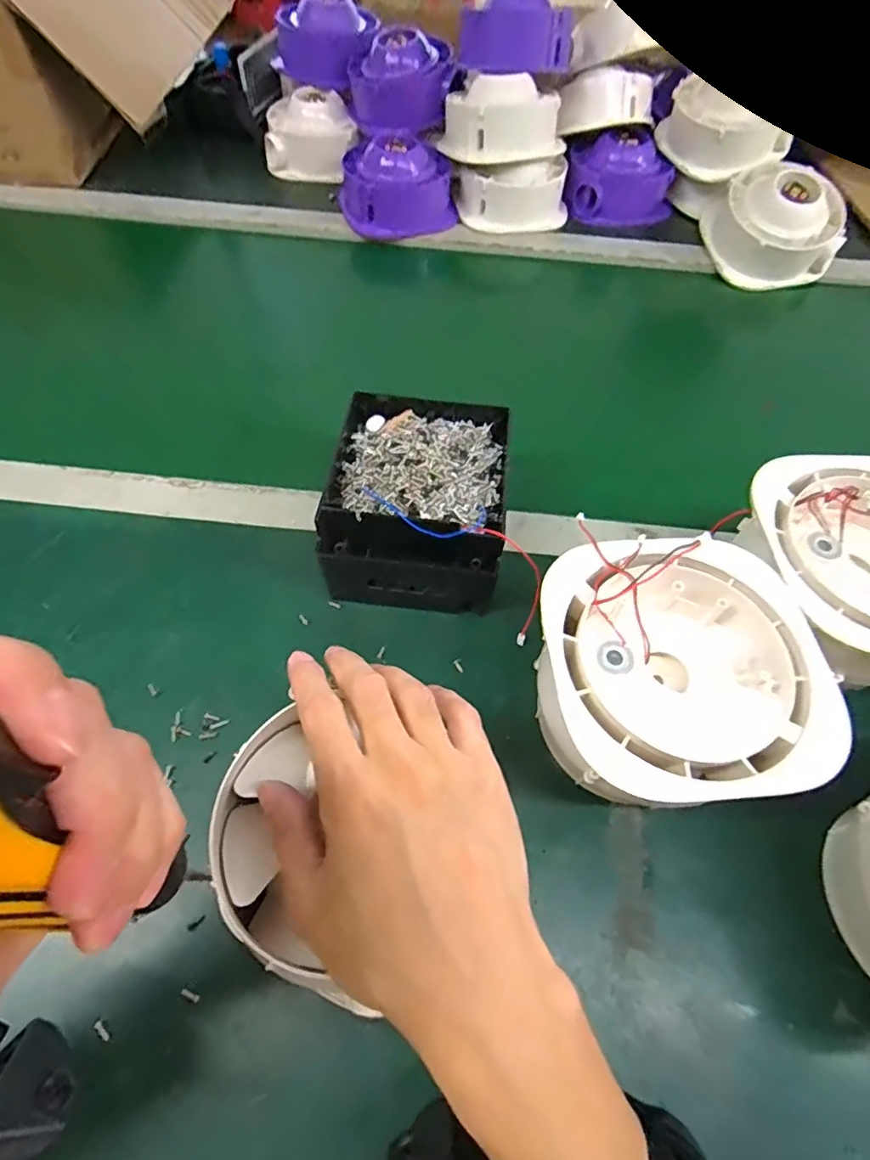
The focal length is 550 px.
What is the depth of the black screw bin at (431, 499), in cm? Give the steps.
Opposite edges: (411, 398), (411, 609)
True size ≈ 15.4 cm
Size in the image = 609 - 398 = 211 px
Distance = focal length * true size / size in the image = 550 * 15.4 / 211 = 40.1 cm
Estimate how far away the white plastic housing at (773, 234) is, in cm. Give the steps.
Opposite edges: (698, 226), (846, 226)
True size ≈ 17.4 cm
Size in the image = 846 - 698 = 148 px
Distance = focal length * true size / size in the image = 550 * 17.4 / 148 = 64.7 cm
